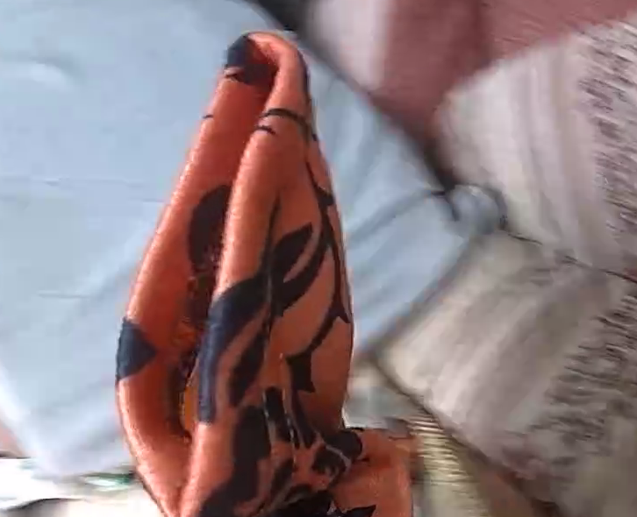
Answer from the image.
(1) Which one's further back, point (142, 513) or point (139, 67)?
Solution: Point (139, 67)
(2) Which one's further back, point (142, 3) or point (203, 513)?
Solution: Point (142, 3)
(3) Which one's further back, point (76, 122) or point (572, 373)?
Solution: Point (76, 122)
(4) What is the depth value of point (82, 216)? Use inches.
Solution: 14.5 inches
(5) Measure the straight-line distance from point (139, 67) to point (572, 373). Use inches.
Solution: 16.2 inches
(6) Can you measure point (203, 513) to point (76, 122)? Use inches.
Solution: 16.2 inches
